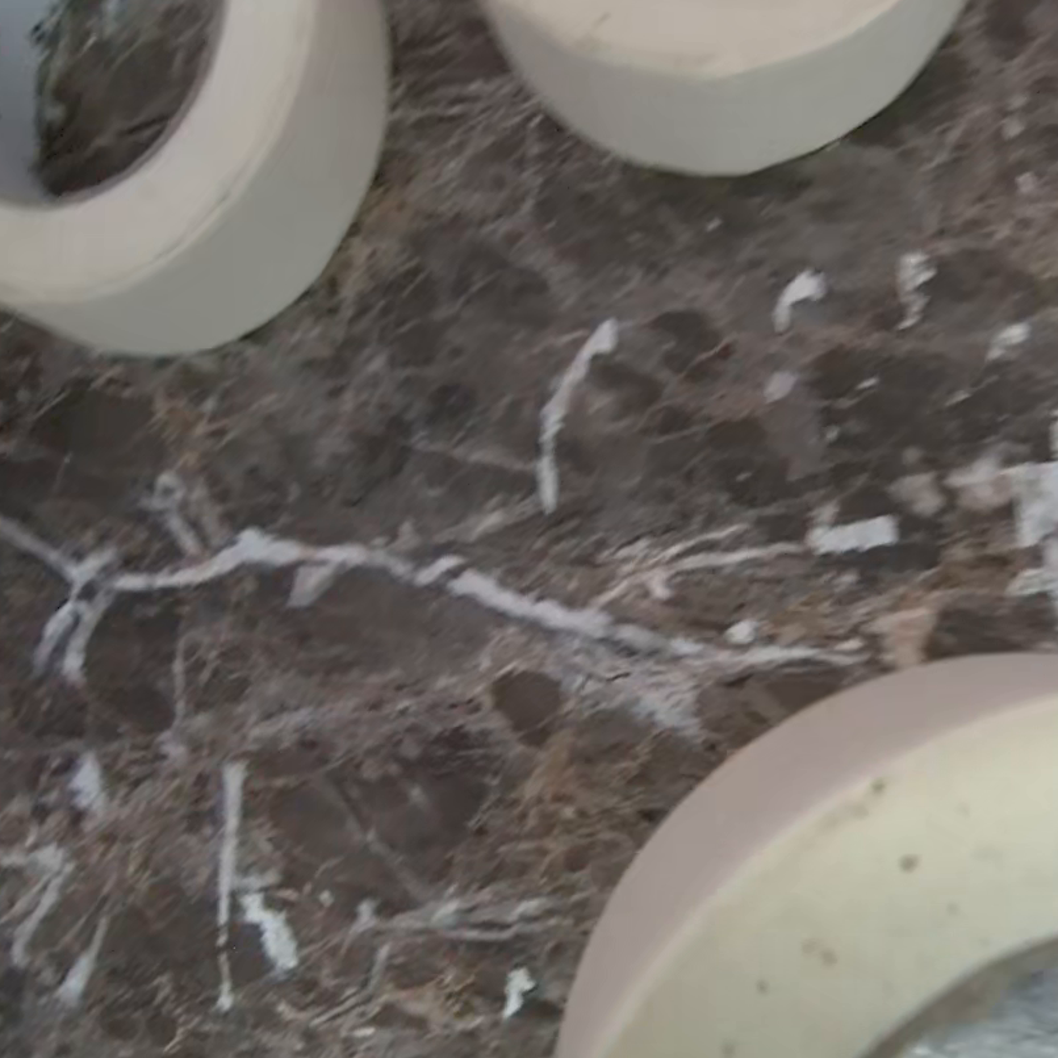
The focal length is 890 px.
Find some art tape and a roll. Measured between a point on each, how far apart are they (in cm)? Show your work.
Art tape: at (705, 65), depth ≈ 16.4 cm
Roll: at (162, 262), depth ≈ 17.9 cm
Gap in the image plane ≈ 11.3 cm
Depth gap = 17.9 - 16.4 = 1.5 cm
Distance = √(gap in the image plane² + depth gap²) = √(11.3² + 1.5²) = 11.4 cm
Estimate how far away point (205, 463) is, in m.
0.214
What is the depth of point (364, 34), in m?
0.198
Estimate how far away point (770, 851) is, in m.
0.068
